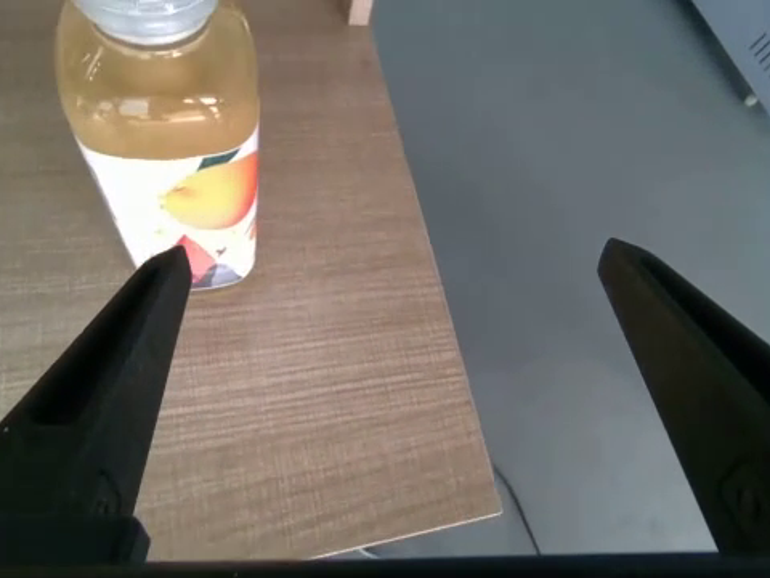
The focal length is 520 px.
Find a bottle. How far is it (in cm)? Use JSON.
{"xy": [154, 56], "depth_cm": 14.5}
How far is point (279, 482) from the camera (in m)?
0.245
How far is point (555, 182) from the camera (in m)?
1.358
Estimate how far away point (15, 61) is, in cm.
32.0
